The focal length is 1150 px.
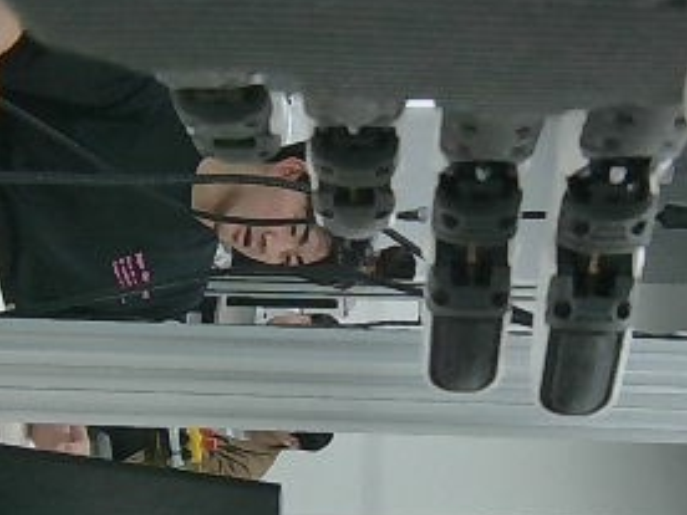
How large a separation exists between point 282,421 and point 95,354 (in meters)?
0.116

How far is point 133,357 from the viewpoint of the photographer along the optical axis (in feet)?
2.186

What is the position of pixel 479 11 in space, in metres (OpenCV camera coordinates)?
(0.010, -0.018, 0.088)

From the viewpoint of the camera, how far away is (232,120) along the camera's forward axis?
19.2 cm

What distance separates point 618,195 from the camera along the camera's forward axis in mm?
196

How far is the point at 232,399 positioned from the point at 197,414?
25mm

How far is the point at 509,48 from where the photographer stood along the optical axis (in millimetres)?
91

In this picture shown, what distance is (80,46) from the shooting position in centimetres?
9.4

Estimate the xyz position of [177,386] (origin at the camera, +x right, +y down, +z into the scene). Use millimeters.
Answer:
(-97, 76, 670)

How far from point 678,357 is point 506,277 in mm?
468

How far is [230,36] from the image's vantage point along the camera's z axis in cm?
9.2

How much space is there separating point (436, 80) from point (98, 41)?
0.089 ft

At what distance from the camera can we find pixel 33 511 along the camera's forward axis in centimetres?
111.4

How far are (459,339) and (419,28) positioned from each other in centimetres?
14.3

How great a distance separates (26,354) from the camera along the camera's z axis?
0.671 m

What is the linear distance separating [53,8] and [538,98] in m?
0.039

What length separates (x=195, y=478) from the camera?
3.470ft

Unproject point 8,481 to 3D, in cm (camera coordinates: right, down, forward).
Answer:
(-32.3, 21.6, 109.6)
